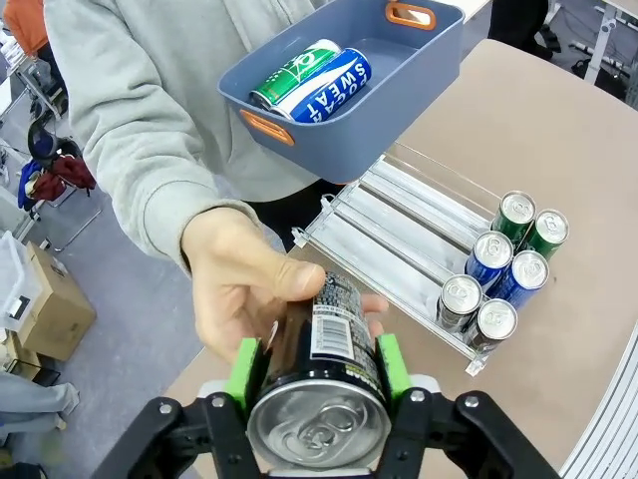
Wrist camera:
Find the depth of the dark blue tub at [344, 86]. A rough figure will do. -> 0.40 m.
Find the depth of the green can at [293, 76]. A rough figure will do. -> 0.39 m.
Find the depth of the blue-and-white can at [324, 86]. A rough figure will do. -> 0.38 m.
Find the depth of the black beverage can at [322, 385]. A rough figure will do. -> 0.10 m.
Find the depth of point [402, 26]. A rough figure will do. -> 0.45 m.
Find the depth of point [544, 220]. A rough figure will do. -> 0.42 m.
